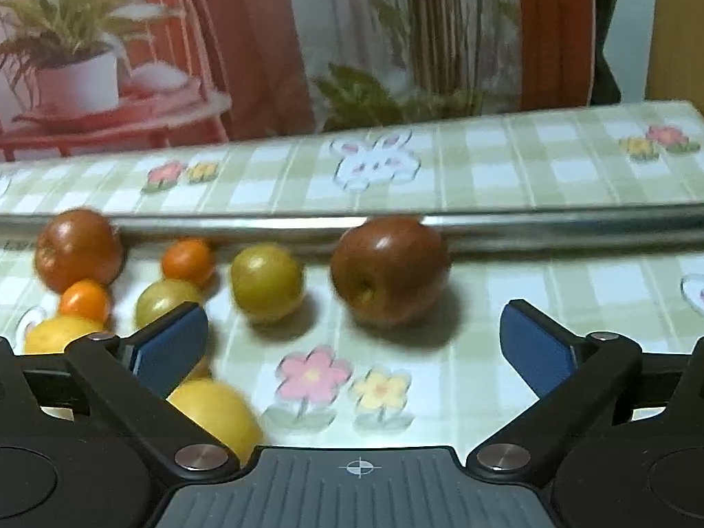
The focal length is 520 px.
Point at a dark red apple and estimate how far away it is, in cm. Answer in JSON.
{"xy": [390, 265], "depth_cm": 26.4}
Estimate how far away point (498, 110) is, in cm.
66.7
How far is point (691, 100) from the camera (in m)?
0.439
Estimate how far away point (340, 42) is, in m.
0.637
